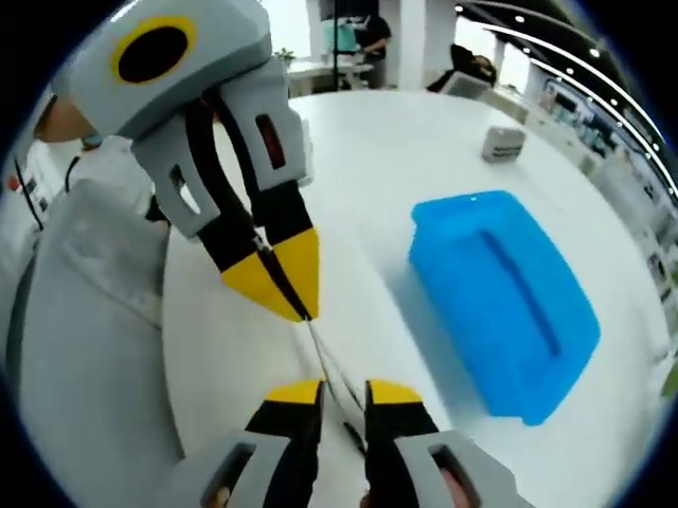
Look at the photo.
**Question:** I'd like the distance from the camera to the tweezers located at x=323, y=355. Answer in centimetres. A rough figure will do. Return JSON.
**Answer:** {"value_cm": 15}

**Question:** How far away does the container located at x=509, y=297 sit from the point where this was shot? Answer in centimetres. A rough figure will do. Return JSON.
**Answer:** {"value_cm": 16}

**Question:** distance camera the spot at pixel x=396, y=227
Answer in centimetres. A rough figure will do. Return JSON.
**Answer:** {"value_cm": 22}

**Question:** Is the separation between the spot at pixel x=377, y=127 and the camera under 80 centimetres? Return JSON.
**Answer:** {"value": true}

